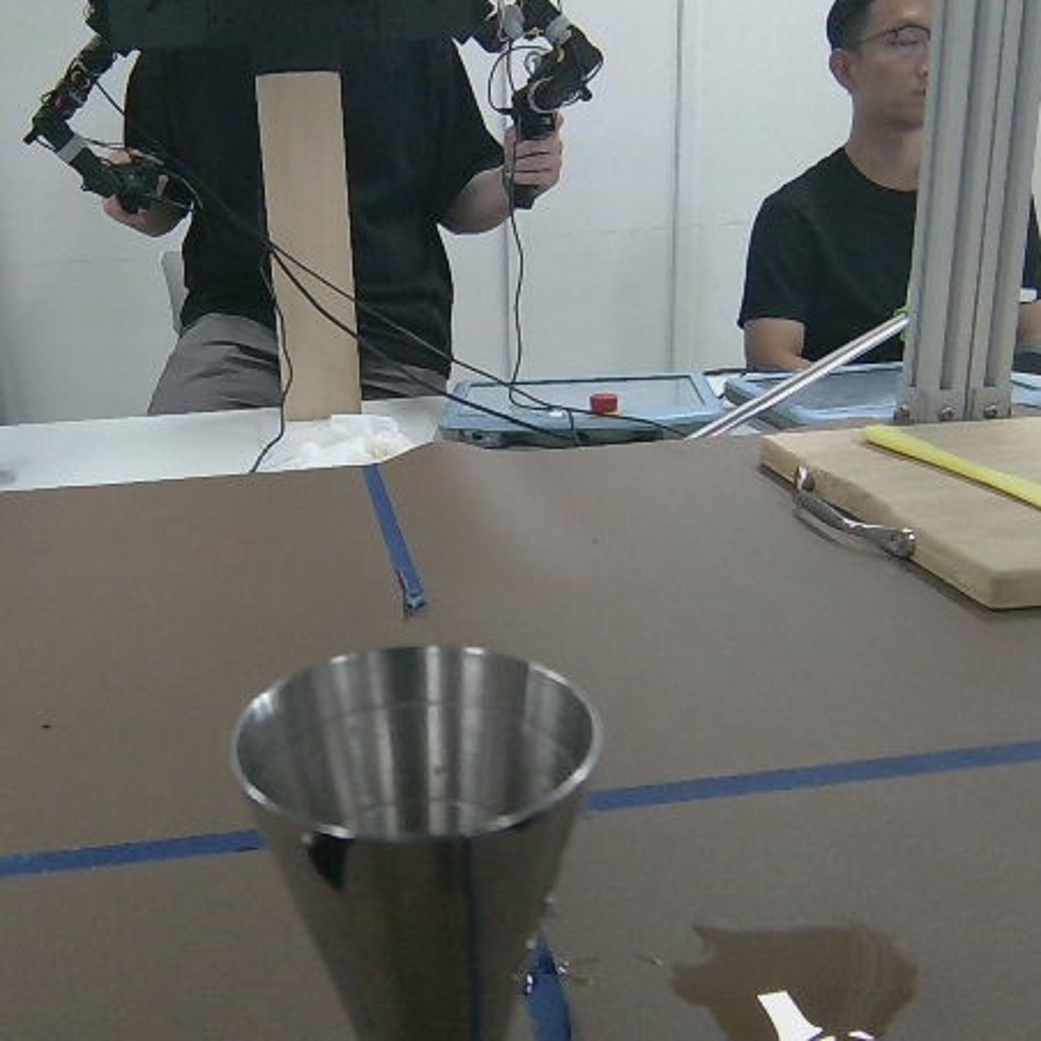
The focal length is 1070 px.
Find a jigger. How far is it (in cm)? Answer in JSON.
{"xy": [413, 777], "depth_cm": 16.0}
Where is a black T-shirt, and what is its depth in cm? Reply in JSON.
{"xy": [832, 236], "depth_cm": 173.6}
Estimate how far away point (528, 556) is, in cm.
52.9
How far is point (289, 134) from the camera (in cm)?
121.0
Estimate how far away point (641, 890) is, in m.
0.286
